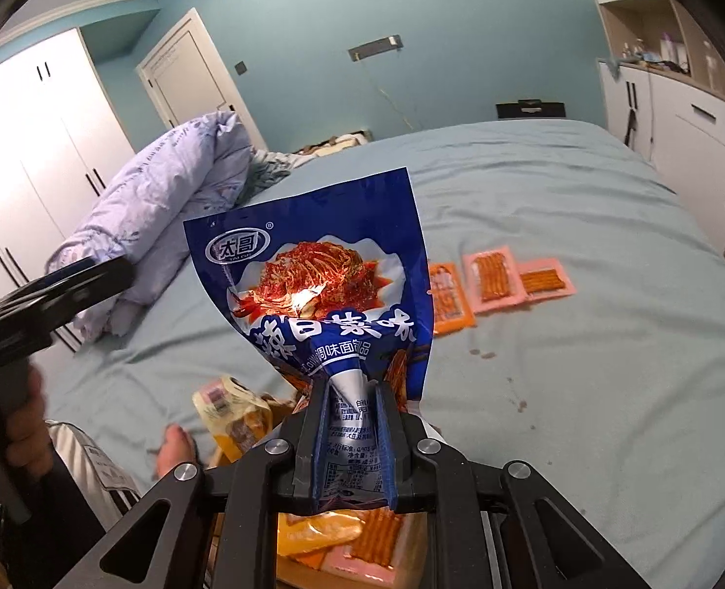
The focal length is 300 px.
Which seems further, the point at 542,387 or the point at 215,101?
the point at 215,101

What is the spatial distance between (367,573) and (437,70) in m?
2.021

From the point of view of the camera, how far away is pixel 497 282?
32.8 centimetres

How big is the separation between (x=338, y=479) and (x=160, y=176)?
951mm

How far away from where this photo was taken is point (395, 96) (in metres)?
1.616

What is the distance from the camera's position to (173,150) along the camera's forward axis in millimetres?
754

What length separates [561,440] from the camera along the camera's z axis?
180mm

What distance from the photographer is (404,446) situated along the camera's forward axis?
0.072 meters

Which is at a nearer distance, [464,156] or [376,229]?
[376,229]

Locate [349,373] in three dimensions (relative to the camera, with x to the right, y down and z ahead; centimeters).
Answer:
(-0.4, 2.7, 10.1)

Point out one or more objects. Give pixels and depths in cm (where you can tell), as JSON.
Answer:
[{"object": "blue bag", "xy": [322, 284], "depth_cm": 11.6}, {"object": "box", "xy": [400, 583]}]

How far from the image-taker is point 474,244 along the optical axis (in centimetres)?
39.3

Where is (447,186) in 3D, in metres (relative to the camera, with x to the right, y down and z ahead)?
(0.163, -0.206, 0.546)

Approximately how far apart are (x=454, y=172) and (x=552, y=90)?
1454 mm

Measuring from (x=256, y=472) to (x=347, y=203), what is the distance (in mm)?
96

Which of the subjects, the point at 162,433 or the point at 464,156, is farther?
the point at 464,156

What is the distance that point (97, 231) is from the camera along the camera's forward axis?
2.001 feet

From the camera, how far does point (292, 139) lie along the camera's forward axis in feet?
6.652
